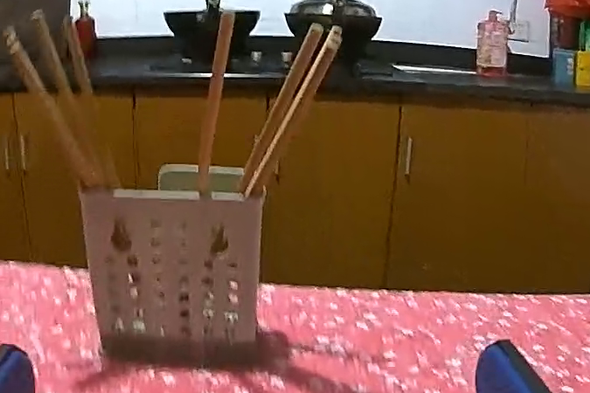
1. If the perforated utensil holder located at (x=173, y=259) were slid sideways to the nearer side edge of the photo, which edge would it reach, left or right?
left
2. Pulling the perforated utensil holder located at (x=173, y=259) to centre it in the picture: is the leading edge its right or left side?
right
